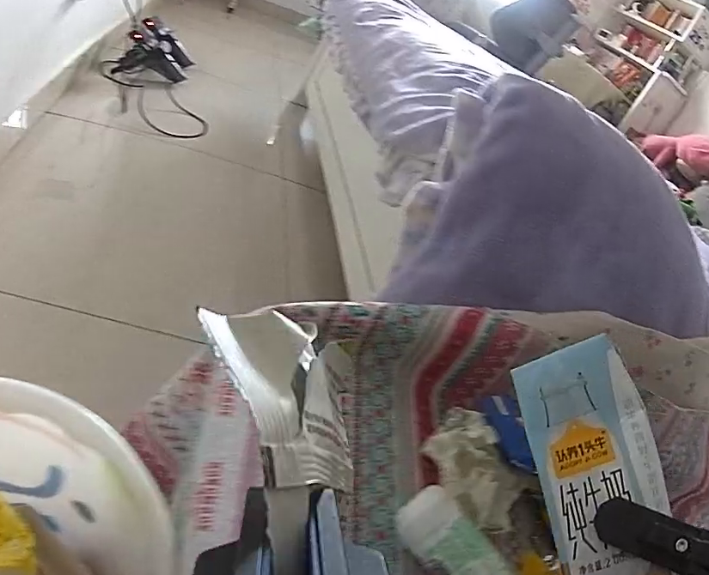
**Question:** depth from camera for the spot at pixel x=148, y=154
In mm, please.
**Answer:** ~1056 millimetres

**Question:** From where this photo was taken, how far away is the spot at pixel x=265, y=17 (mm)?
**Answer:** ~2643 millimetres

**Question:** how much further is the spot at pixel x=685, y=93 than the spot at pixel x=1, y=305 from the cam
In mm, please.
**Answer:** ~1999 millimetres

**Question:** how far away is the spot at pixel x=601, y=81 from the camera in this shot
In mm, please.
**Answer:** ~2859 millimetres

